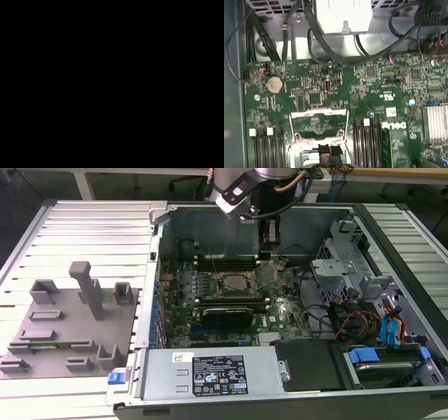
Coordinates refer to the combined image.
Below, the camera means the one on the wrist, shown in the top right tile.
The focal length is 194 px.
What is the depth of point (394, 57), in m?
0.234
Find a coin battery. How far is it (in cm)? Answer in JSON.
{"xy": [274, 84], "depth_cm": 24.2}
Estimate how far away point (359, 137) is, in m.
0.247
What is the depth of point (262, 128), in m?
0.229
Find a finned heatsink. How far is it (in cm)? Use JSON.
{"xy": [442, 123], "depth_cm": 24.4}
